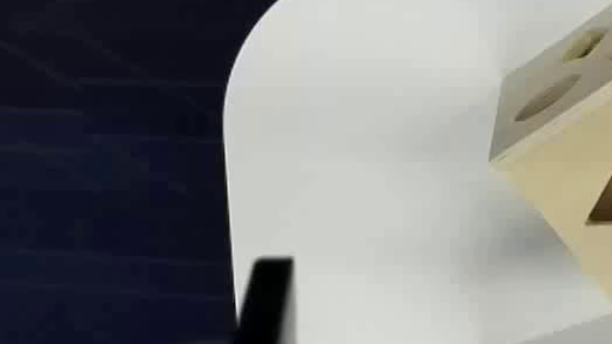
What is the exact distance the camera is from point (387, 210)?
689 millimetres

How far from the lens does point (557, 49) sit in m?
0.580

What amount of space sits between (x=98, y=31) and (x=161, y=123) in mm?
199

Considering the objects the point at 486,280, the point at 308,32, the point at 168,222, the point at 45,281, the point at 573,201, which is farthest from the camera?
the point at 45,281

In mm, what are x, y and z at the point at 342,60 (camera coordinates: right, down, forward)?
(28, -83, 646)

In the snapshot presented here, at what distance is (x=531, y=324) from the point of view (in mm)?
696

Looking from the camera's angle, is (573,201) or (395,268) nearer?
(573,201)

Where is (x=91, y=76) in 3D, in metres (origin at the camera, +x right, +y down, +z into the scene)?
(-0.395, -0.176, 1.632)

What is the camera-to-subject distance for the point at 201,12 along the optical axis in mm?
1518

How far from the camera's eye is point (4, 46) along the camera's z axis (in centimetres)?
165.5

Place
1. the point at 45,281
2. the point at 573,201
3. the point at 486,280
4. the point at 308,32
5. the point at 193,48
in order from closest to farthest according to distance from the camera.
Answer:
1. the point at 573,201
2. the point at 308,32
3. the point at 486,280
4. the point at 193,48
5. the point at 45,281

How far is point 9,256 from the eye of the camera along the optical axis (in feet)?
6.135

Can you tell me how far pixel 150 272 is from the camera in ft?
5.863

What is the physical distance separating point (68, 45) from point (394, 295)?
108.2cm

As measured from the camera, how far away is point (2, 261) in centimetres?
188.1

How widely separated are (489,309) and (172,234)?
3.647 ft

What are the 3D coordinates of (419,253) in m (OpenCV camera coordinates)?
(0.093, 0.066, 0.696)

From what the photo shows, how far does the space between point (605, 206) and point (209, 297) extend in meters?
1.344

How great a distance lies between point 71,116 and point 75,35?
0.540ft

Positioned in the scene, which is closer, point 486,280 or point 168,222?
point 486,280

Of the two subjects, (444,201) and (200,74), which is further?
(200,74)

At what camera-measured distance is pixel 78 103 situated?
1663 millimetres

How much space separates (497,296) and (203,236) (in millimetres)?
1080
